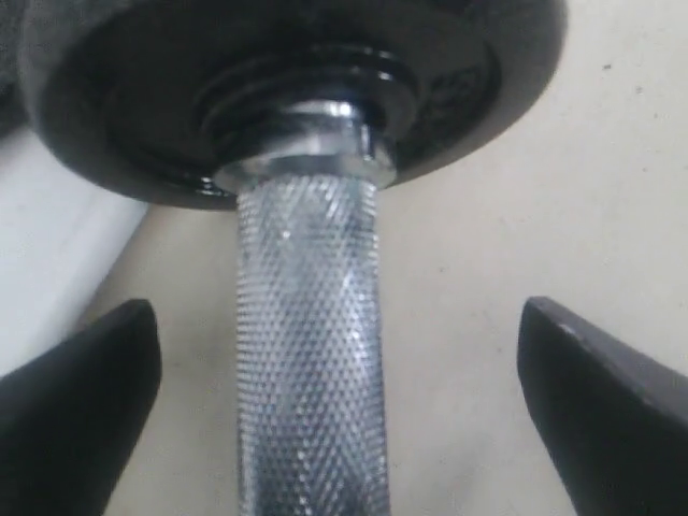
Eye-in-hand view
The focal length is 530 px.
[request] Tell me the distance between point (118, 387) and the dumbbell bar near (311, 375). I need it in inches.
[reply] 1.7in
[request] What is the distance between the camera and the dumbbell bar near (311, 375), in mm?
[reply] 79mm
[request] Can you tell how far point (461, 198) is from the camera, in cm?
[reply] 14.2cm
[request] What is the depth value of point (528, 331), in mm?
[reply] 113mm
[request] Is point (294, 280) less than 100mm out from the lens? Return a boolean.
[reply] true
